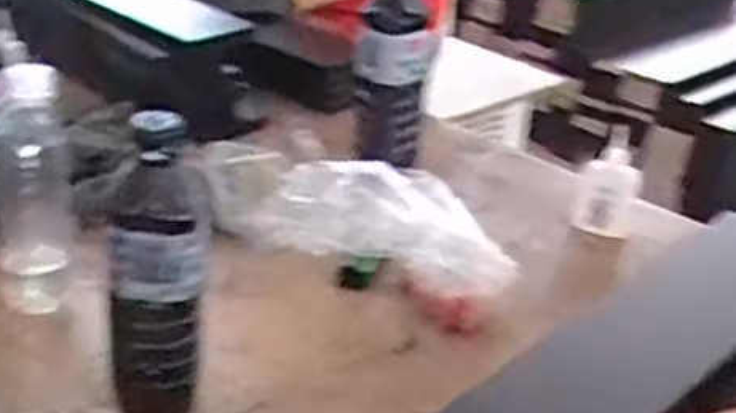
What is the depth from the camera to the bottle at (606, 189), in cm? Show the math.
Opposite edges: (625, 125), (594, 235)
Actual size across the view ≈ 10.0 cm
Apparent size = sqrt((625 - 594)^2 + (235 - 125)^2) = 114 px
Focal length ≈ 990 px
Depth = focal length * actual size / apparent size = 990 * 10.0 / 114 = 86.8 cm
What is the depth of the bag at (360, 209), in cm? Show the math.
Opposite edges: (207, 178), (513, 259)
Actual size across the view ≈ 26.5 cm
Apparent size = sqrt((513 - 207)^2 + (259 - 178)^2) = 317 px
Depth = focal length * actual size / apparent size = 990 * 26.5 / 317 = 82.8 cm
